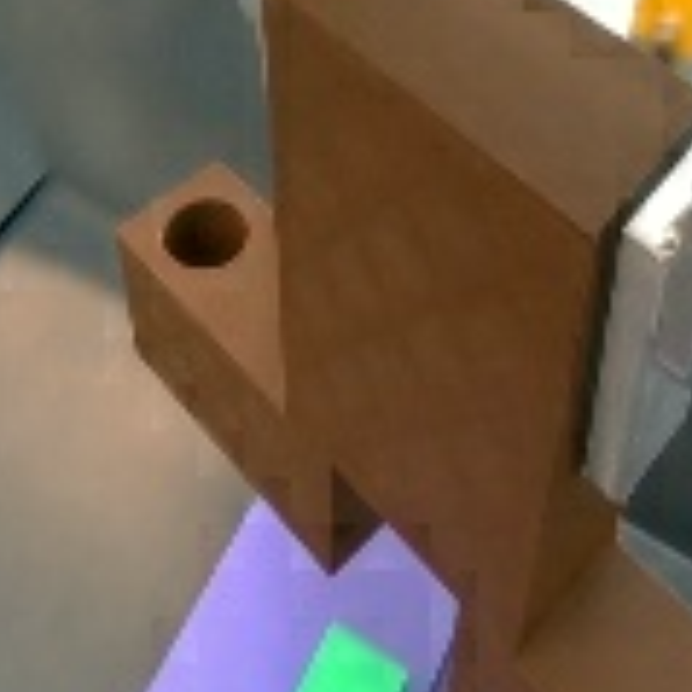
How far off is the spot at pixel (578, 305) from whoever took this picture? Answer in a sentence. The spot at pixel (578, 305) sits 109 mm from the camera.
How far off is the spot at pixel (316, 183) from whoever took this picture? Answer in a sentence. The spot at pixel (316, 183) sits 143 mm from the camera.
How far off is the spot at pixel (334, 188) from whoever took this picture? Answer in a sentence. The spot at pixel (334, 188) sits 140 mm from the camera.
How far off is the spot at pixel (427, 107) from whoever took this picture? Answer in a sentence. The spot at pixel (427, 107) sits 118 mm from the camera.
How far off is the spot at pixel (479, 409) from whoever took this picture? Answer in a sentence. The spot at pixel (479, 409) sits 133 mm from the camera.
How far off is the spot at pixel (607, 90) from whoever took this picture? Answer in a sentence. The spot at pixel (607, 90) sits 120 mm from the camera.
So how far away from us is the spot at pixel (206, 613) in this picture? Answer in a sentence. In camera coordinates, the spot at pixel (206, 613) has a depth of 371 mm.
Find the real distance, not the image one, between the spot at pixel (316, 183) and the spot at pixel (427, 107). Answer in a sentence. In the real scene, the spot at pixel (316, 183) and the spot at pixel (427, 107) are separated by 30 mm, point to point.
